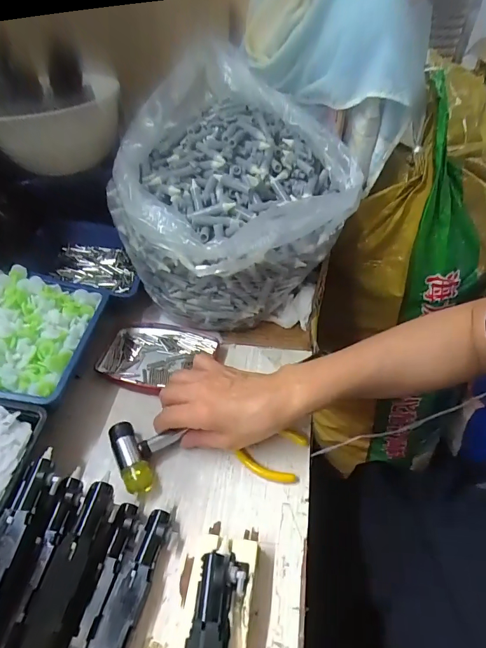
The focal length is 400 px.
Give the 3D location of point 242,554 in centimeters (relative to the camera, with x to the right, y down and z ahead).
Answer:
(-0.1, 16.9, 29.2)

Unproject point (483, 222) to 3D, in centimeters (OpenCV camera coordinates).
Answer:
(27.9, -11.8, 46.3)

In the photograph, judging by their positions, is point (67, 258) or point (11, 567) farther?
point (67, 258)

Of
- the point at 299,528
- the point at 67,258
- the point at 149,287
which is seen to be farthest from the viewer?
the point at 67,258

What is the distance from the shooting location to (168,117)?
46.5 centimetres

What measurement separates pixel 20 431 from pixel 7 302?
0.14m

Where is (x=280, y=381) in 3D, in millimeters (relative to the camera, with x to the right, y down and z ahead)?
(32, 48, 333)

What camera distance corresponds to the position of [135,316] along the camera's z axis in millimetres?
472

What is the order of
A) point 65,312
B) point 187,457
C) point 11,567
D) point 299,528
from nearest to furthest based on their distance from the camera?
point 11,567, point 299,528, point 187,457, point 65,312

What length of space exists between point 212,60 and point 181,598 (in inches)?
19.82

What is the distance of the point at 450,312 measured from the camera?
1.215 feet

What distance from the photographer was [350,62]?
0.39 meters

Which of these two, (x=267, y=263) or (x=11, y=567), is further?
(x=267, y=263)

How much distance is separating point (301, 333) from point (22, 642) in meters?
0.35

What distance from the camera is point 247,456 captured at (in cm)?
35.6

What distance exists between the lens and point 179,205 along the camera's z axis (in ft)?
1.34

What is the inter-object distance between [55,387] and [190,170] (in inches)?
10.20

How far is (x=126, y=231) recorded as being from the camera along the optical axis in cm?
40.9

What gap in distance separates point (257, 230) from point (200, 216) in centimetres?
6.5

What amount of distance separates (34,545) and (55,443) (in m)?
0.12

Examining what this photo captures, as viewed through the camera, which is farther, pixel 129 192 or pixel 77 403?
pixel 77 403

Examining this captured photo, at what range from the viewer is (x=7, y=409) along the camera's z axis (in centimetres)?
33.5

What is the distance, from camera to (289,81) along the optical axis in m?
0.45
